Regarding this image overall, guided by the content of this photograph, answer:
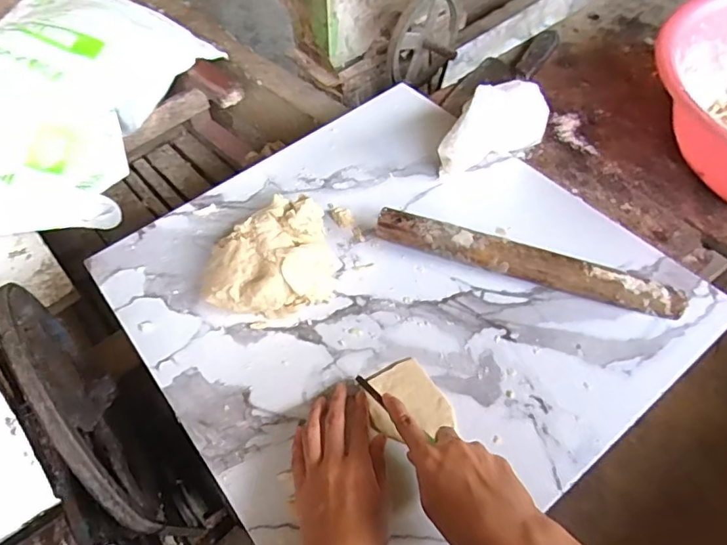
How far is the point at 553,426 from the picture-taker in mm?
466

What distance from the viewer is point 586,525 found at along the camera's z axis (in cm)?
127.4

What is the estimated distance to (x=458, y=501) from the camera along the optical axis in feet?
1.13

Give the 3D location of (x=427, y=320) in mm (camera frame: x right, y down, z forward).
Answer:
(64, 48, 529)

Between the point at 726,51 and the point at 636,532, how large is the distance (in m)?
1.02

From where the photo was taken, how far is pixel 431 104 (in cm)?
70.7

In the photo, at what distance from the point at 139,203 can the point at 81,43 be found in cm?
36.6

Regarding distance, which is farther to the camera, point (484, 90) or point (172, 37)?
point (172, 37)

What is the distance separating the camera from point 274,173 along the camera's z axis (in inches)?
25.65

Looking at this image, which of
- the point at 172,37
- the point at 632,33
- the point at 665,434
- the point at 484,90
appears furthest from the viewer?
the point at 665,434

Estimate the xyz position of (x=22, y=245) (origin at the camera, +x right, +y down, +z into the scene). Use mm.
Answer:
(-588, -46, 849)

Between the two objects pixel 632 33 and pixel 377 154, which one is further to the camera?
pixel 632 33

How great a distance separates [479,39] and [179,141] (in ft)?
4.13

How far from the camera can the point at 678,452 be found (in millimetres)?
1166

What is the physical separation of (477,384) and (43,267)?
73.0cm

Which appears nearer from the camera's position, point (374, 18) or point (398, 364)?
point (398, 364)

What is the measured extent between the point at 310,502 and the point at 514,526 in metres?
0.15

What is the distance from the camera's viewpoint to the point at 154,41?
3.264ft

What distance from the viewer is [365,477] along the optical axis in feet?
1.31

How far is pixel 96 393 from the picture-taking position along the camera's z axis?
47.4 centimetres

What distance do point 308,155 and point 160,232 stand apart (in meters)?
0.21

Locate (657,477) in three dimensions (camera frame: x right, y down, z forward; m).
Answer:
(0.641, 0.449, 1.180)

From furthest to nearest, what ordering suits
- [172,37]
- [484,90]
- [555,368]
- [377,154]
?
[172,37]
[377,154]
[484,90]
[555,368]
